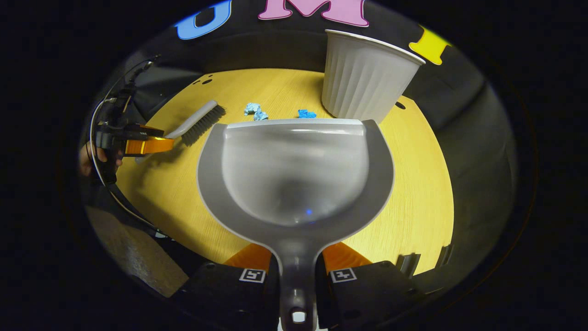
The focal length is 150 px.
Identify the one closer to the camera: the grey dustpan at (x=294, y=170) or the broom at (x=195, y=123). the grey dustpan
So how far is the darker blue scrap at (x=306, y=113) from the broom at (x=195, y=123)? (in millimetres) ~273 mm
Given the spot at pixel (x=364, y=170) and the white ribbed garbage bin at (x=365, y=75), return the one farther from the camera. the white ribbed garbage bin at (x=365, y=75)
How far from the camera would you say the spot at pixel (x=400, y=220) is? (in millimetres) ~220 mm
